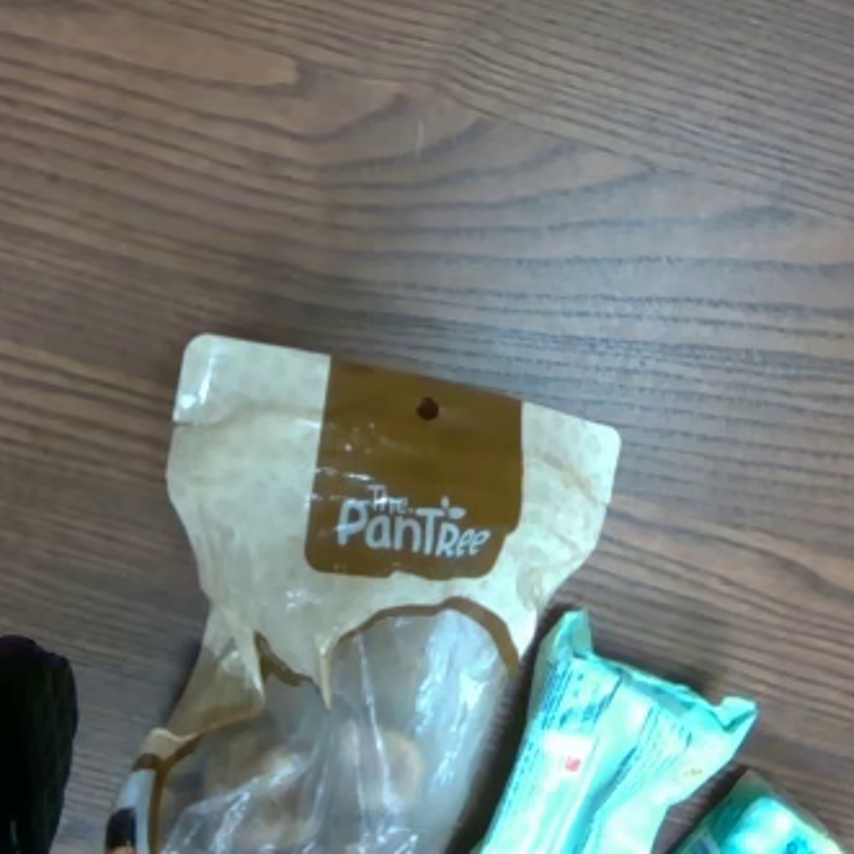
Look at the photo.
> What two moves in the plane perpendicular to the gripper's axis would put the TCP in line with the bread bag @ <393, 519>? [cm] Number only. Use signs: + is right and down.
(-1.9, 7.2)
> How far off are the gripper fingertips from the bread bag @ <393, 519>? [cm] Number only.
15.6
